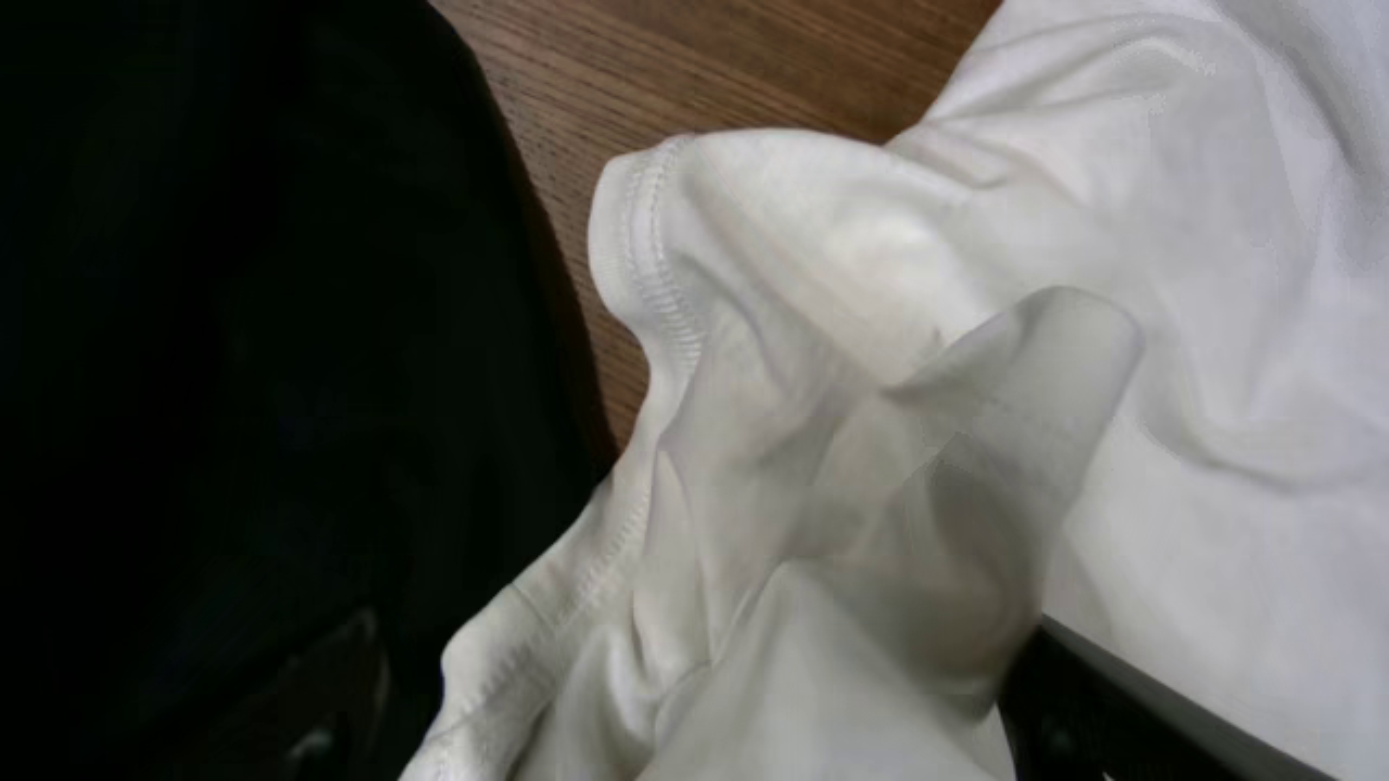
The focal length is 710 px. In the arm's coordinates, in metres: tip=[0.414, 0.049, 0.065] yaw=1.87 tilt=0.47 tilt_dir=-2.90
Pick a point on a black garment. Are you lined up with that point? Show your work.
Black garment: pixel (307, 454)
Where the gripper would land: (684, 571)
Gap right in the image ≈ -0.087 m
Gap up in the image ≈ 0.020 m
Image right, in the arm's axes = (cos(yaw), sin(yaw)) = (cos(1.87), sin(1.87)) = (-0.295, 0.956)
Image up, in the arm's axes = (-sin(yaw), cos(yaw)) = (-0.956, -0.295)
Move = gap right · image right + gap up · image up = -0.087 · (-0.295, 0.956) + 0.020 · (-0.956, -0.295) = (0.007, -0.089) m
New position = tip + move = (0.414, 0.049) + (0.007, -0.089) = (0.421, -0.040) m
Distance to move = √(0.007² + (-0.089)²) = 0.089 m
Lined up (within 0.02 m)? 0.089 ≥ 0.02, so no
